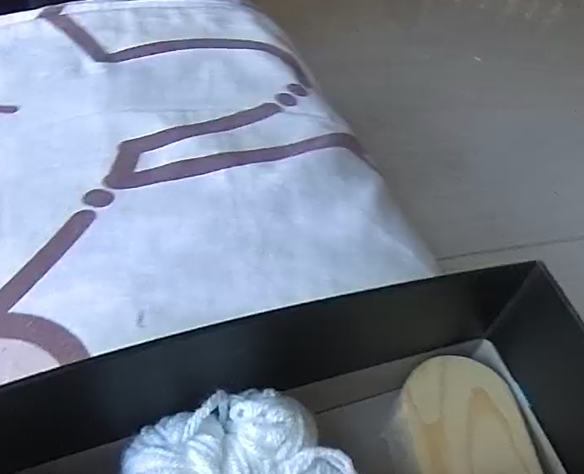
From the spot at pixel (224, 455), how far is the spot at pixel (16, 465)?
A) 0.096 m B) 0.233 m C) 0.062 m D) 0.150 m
C) 0.062 m

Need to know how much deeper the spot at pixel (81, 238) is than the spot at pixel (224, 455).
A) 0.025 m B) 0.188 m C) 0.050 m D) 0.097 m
D) 0.097 m

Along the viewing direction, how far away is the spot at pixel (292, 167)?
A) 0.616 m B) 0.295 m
B) 0.295 m

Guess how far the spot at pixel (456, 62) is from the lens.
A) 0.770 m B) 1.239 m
A) 0.770 m

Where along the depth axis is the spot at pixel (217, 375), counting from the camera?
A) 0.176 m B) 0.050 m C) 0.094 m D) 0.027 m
A) 0.176 m

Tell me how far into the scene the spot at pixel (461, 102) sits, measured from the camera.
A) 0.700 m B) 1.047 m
A) 0.700 m

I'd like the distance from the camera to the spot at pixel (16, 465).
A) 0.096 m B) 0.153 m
B) 0.153 m

